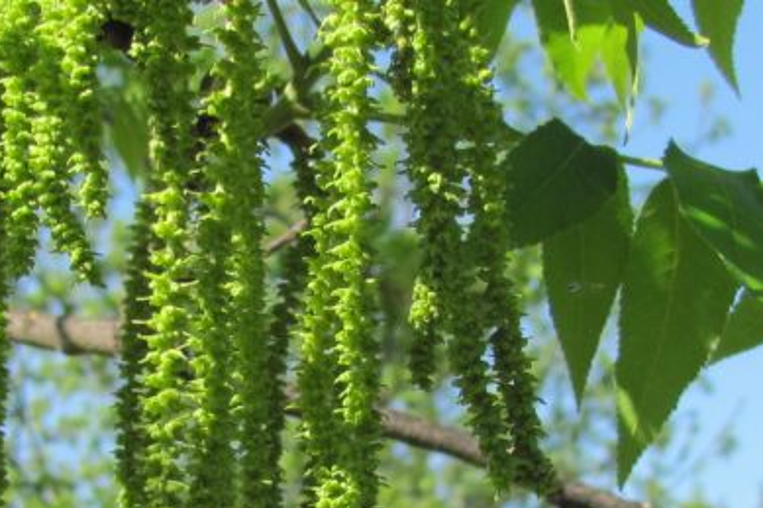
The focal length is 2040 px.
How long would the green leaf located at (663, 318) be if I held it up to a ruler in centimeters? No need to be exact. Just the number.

6

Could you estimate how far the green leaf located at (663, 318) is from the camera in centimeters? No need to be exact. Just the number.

43

